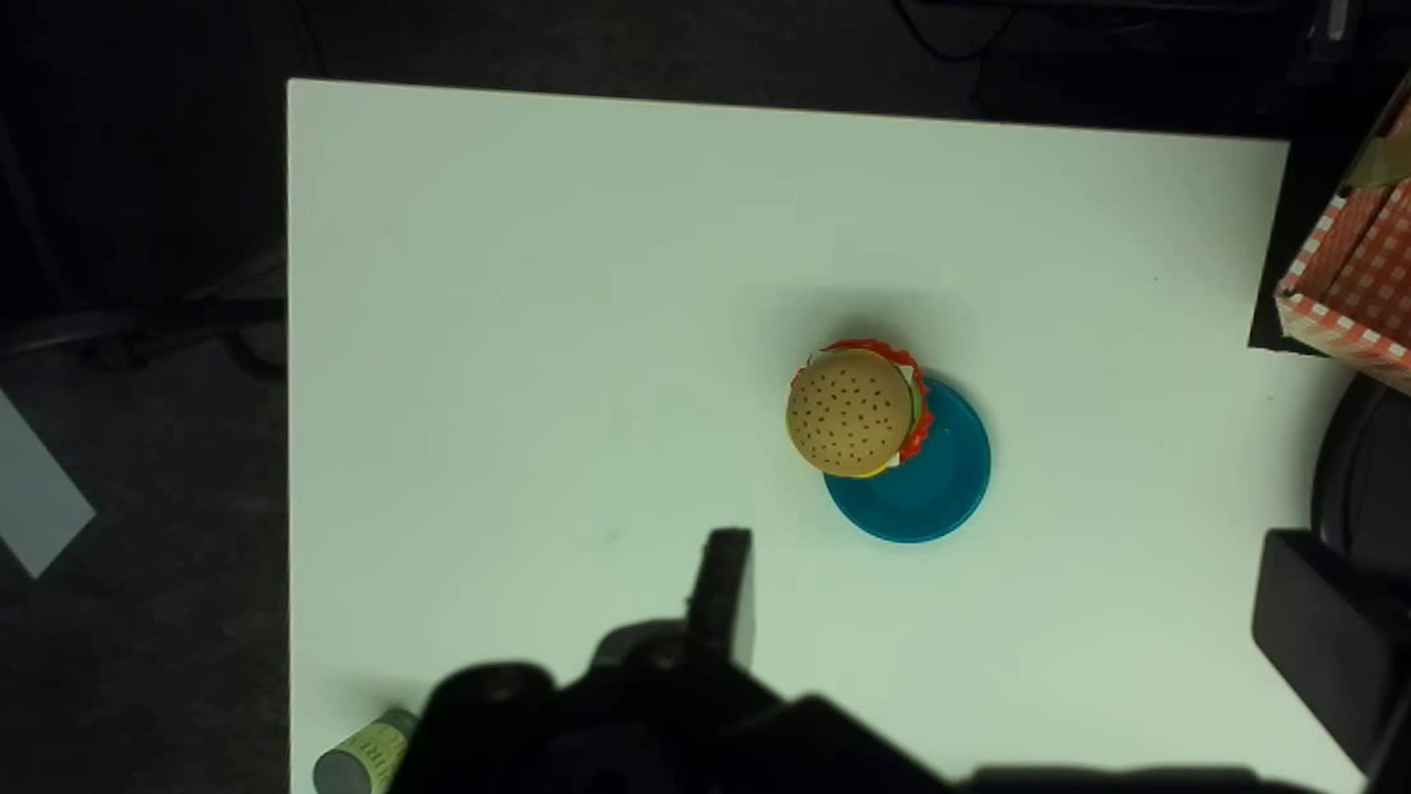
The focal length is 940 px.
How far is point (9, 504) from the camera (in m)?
1.267
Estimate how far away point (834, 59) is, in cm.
128.4
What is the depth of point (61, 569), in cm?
175.9
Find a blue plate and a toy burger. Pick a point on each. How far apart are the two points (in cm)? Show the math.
Blue plate: pixel (910, 504), depth ≈ 55.2 cm
Toy burger: pixel (859, 396), depth ≈ 48.0 cm
Offset in the image plane ≈ 6.9 cm
Depth offset = 55.2 - 48.0 = 7.2 cm
Total distance = sqrt(offset in the image plane^2 + depth offset^2) = sqrt(6.9^2 + 7.2^2) = 10.0 cm
